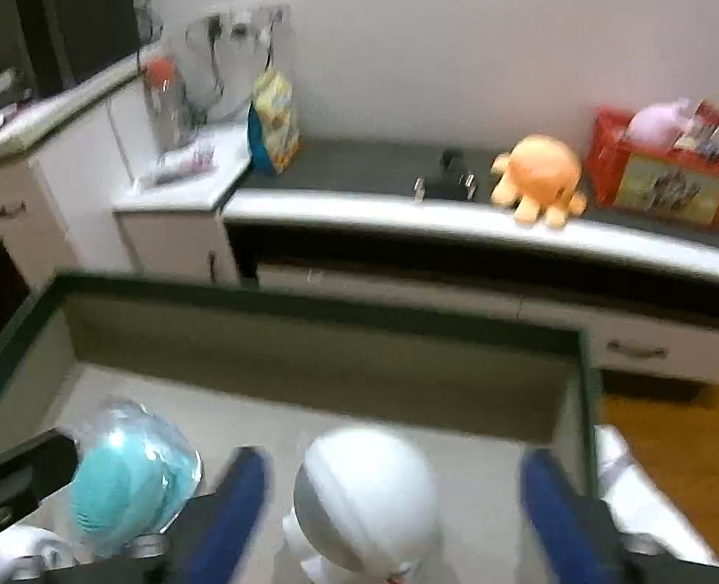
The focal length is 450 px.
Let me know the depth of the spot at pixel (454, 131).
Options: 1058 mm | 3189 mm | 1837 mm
1058 mm
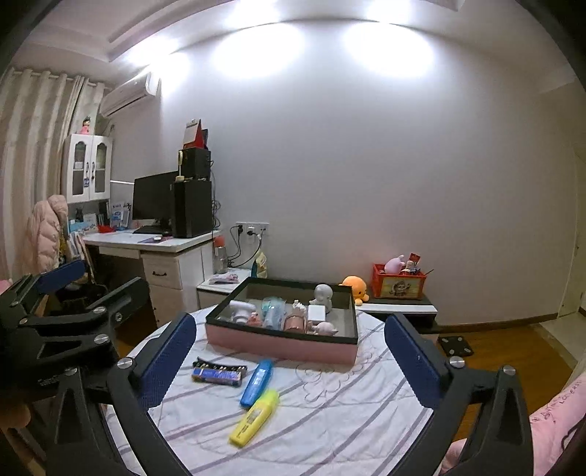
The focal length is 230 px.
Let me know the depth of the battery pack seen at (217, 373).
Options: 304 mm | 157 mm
304 mm
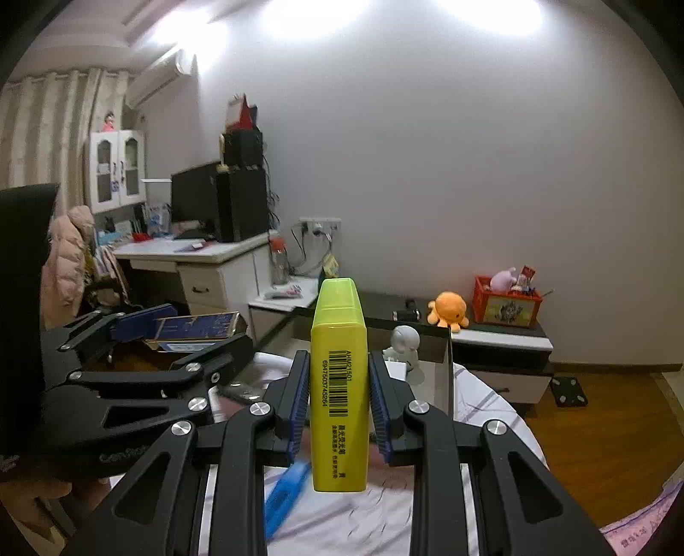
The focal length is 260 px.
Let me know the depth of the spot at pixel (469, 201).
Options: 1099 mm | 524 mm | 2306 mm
1099 mm
